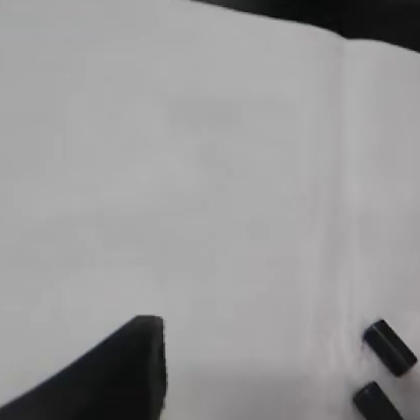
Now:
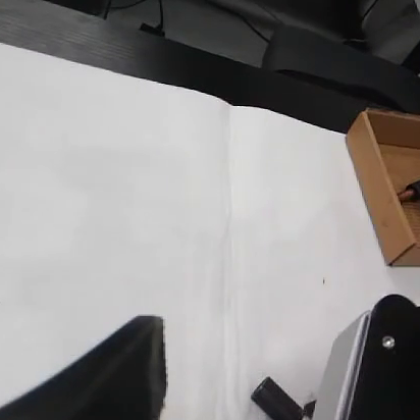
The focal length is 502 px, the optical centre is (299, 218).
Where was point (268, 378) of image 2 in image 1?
[381, 320]
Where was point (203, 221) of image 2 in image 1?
[318, 159]
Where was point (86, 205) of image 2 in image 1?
[208, 142]
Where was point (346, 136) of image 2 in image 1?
out of view
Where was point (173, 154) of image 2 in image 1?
[289, 91]
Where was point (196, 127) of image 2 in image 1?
[310, 63]
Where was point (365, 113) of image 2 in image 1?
out of view
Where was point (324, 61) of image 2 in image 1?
out of view
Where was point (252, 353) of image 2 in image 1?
[367, 291]
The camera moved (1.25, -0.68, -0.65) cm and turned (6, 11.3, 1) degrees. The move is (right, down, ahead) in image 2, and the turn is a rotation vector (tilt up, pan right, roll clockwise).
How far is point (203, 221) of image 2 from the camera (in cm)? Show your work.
Same point in image 1: (318, 159)
Lens distortion: small
Without the rotation = (318, 159) rotated by (-6, -11.3, -1) degrees = (218, 212)
Shift in x = 218 - 203 = 15 px
Pixels from centre = 218 - 299 = -81 px
Depth = (focal length * move right - pixels from centre * move ahead) / shift = (502 * 1.25 - (-81) * (-0.65)) / 15 = (627.5 - 52.65) / 15 = 574.85 / 15 = 38.3 cm
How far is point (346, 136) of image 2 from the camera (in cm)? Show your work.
Same point in image 1: out of view, so can't triangulate
Depth by eye ≈ 51.0 cm
